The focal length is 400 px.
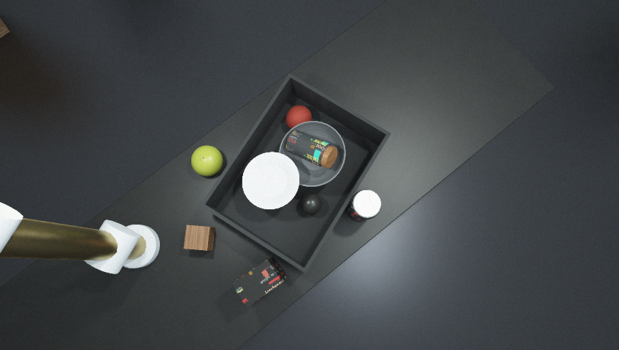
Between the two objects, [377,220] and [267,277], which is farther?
[377,220]

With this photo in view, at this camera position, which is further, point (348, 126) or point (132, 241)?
point (348, 126)

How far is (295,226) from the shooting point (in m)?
1.079

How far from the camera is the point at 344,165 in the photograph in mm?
1107

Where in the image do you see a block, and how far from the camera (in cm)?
(199,238), 101.7 cm

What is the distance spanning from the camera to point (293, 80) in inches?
40.65

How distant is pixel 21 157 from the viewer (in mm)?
1794

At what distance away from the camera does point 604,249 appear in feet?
5.684

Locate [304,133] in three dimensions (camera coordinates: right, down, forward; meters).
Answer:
(-0.012, -0.106, 1.022)

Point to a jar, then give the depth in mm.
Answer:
(312, 149), 978 mm

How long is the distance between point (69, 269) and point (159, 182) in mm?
320

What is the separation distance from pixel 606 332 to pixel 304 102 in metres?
1.609

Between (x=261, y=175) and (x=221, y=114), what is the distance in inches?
35.65

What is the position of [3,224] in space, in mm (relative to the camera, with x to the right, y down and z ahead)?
(-437, 70, 575)

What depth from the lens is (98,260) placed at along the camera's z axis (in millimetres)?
877

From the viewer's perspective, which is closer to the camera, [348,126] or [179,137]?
[348,126]

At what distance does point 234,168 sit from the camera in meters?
1.031

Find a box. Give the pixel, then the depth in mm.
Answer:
[259,281], 903 mm

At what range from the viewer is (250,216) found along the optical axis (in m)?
1.083

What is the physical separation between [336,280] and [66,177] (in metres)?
1.263
